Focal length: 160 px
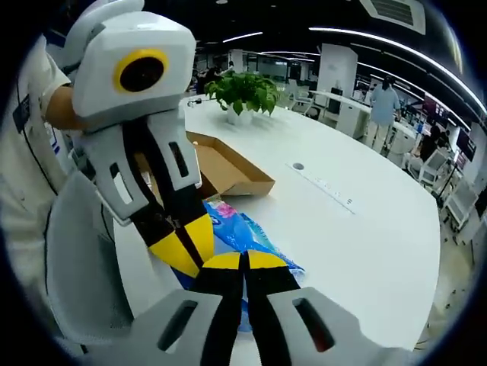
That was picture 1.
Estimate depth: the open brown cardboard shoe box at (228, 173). 41.8 cm
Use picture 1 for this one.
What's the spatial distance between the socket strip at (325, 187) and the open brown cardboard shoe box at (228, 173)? 29.4 cm
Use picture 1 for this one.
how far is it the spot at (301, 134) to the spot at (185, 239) 78.1 cm
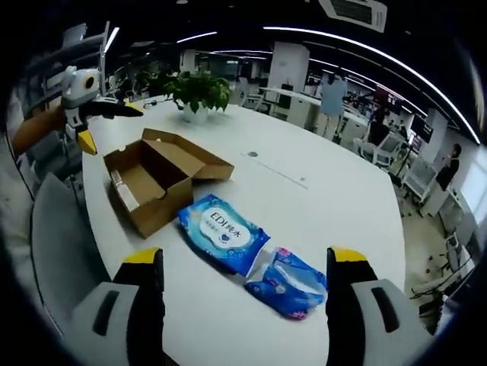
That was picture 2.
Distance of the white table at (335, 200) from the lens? 46.2 cm
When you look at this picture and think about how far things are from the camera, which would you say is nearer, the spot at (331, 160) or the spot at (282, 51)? the spot at (331, 160)
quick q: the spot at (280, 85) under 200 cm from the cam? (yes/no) no
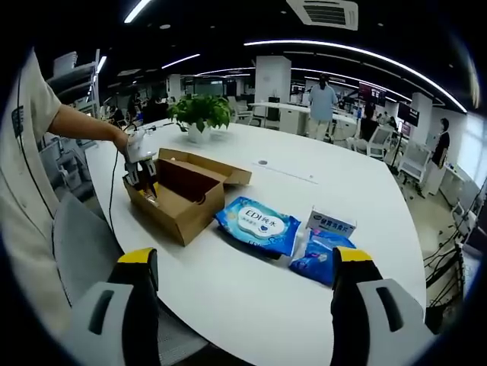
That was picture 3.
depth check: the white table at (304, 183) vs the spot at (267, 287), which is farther the white table at (304, 183)
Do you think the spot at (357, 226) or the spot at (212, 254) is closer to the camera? the spot at (212, 254)
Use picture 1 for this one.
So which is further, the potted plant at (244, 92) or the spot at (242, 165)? the potted plant at (244, 92)
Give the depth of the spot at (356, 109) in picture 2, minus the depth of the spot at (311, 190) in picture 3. 368.2 cm
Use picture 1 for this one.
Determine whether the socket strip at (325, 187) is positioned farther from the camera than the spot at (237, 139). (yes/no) no
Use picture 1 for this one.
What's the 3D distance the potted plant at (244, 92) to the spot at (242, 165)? 40.6 cm
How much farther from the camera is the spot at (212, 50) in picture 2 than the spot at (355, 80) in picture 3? 84.1 cm
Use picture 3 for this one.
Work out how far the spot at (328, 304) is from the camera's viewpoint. 19.9 cm
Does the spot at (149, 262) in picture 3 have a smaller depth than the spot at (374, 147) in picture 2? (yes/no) yes
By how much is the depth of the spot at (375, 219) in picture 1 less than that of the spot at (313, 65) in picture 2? 414.9 cm
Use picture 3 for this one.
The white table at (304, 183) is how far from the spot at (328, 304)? 41.9 cm
